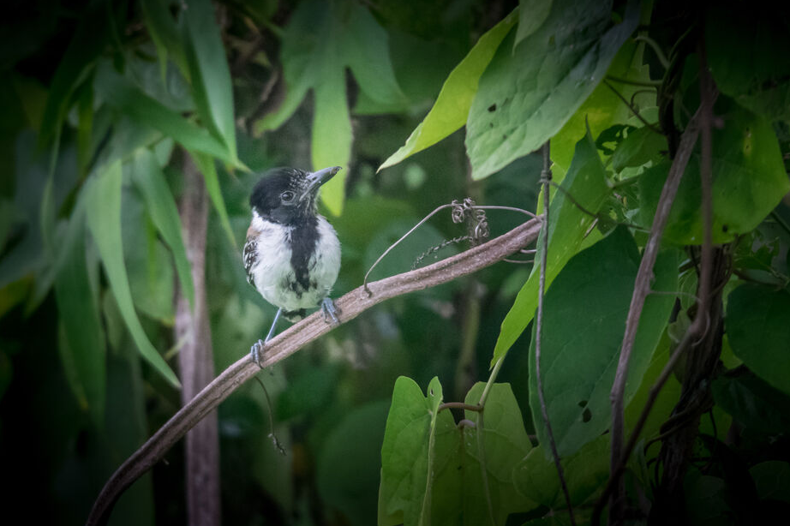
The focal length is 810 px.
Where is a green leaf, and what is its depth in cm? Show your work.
Pixel: (559, 236)
Opposite edges: (494, 362), (595, 146)
Apparent size = sqrt((595 - 494)^2 + (362 - 146)^2) = 238 px
Actual size ≈ 12.9 cm
Distance = focal length * actual size / apparent size = 810 * 12.9 / 238 = 43.9 cm
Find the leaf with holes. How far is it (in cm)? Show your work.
Pixel: (594, 337)
Opposite edges: (557, 450), (632, 239)
Apparent size = sqrt((632 - 557)^2 + (450 - 239)^2) = 224 px
Actual size ≈ 11.6 cm
Distance = focal length * actual size / apparent size = 810 * 11.6 / 224 = 41.9 cm
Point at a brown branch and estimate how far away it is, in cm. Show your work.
Pixel: (290, 348)
Opposite edges: (86, 523), (539, 222)
Apparent size = sqrt((539 - 86)^2 + (523 - 222)^2) = 544 px
Actual size ≈ 35.1 cm
Distance = focal length * actual size / apparent size = 810 * 35.1 / 544 = 52.3 cm
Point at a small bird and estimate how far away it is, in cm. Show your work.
Pixel: (292, 246)
Opposite edges: (260, 363), (290, 167)
Apparent size = sqrt((290 - 260)^2 + (363 - 167)^2) = 198 px
Actual size ≈ 13.3 cm
Distance = focal length * actual size / apparent size = 810 * 13.3 / 198 = 54.4 cm
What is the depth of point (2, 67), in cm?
64.5
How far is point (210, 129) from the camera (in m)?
0.598
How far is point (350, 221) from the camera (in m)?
0.562
